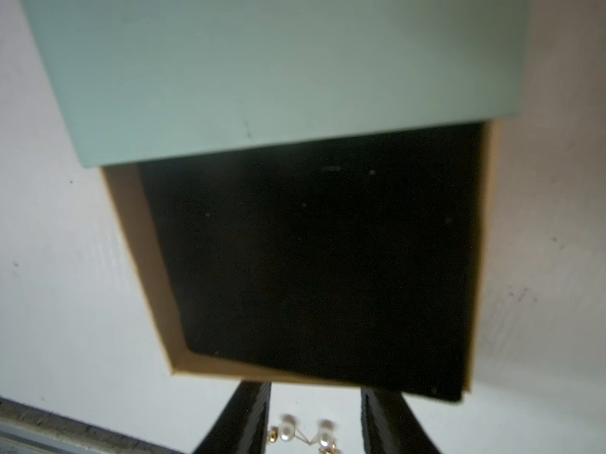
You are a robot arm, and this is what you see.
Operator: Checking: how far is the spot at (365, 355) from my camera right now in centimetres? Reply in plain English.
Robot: Close to 7.4 cm.
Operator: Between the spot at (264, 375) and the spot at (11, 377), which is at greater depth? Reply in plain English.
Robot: It's the spot at (11, 377).
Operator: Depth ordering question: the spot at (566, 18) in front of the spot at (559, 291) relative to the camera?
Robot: Yes
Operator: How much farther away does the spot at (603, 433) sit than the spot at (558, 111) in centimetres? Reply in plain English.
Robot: The spot at (603, 433) is farther by 2.9 cm.
